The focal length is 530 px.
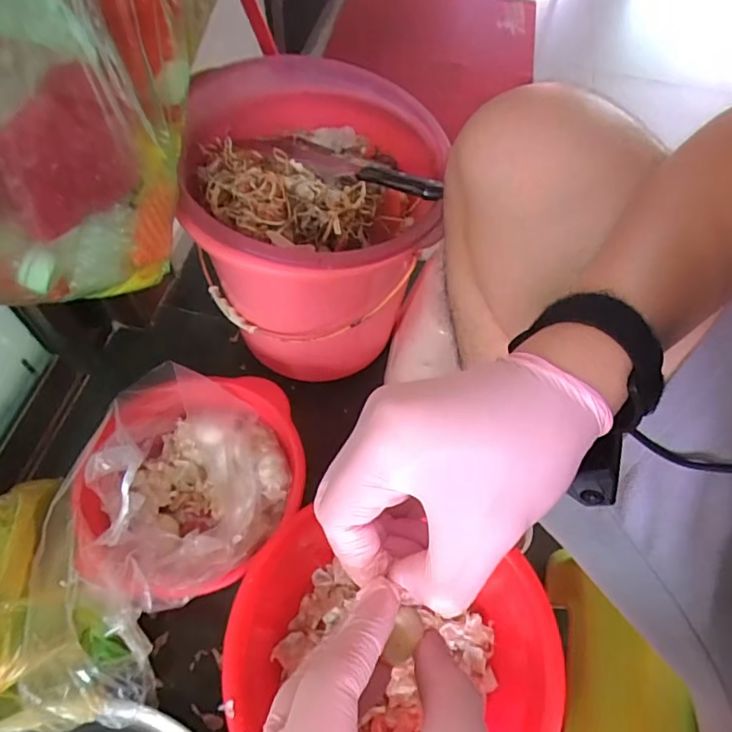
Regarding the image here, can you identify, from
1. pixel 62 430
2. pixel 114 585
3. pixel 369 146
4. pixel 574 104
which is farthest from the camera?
pixel 62 430

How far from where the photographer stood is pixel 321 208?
0.605m

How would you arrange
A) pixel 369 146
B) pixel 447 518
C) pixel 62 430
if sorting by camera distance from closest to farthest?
pixel 447 518 → pixel 369 146 → pixel 62 430

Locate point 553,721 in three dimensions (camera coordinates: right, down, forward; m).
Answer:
(0.183, 0.347, 0.515)

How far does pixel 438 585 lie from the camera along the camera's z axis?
19.0cm

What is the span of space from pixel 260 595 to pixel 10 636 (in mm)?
229

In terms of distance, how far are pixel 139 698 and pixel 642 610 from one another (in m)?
0.474

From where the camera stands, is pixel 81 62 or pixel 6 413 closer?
pixel 81 62

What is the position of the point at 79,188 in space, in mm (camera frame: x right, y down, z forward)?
(-190, -118, 351)

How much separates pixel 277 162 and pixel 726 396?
1.619 ft

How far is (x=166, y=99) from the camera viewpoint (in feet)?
1.414

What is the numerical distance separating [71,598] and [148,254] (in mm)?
349

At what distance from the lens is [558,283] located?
37.2 cm

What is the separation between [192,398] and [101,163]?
1.290 feet

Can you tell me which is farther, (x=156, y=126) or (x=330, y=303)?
(x=330, y=303)

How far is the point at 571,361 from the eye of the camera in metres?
0.235

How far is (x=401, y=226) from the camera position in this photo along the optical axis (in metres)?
0.670

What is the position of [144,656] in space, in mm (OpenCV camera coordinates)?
(-229, 300, 546)

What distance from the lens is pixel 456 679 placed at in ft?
0.624

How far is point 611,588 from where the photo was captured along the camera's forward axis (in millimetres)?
401

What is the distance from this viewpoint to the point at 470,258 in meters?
0.435

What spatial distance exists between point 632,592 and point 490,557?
261 mm
